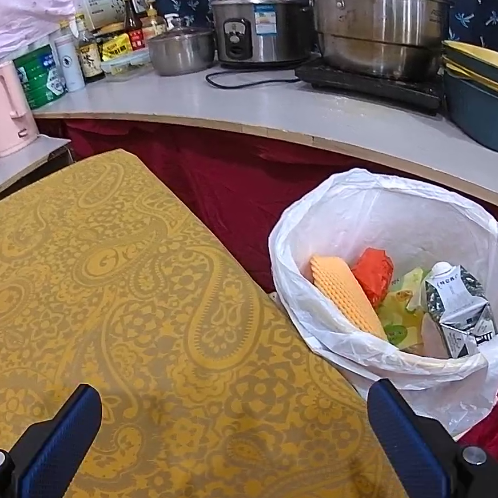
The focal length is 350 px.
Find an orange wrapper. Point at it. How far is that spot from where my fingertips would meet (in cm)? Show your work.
Where the fingertips would meet: at (231, 375), depth ~ 13.1 cm
Orange wrapper: at (374, 267), depth ~ 37.7 cm
Forward = object depth - fingertip depth = 37.7 - 13.1 = 24.6 cm
Right of the fingertips ~ 16.1 cm
Down from the fingertips ~ -5.3 cm
Total distance = sqrt(forward**2 + right**2 + down**2) = sqrt(24.6**2 + 16.1**2 + (-5.3)**2) = 29.9 cm
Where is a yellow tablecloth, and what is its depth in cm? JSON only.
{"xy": [30, 313], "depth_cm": 29.8}
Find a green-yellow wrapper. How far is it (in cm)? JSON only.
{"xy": [399, 306], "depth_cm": 37.1}
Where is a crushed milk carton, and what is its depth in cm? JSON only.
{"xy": [456, 309], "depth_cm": 24.2}
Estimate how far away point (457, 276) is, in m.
0.299
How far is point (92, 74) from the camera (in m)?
0.914
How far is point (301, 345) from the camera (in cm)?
24.9
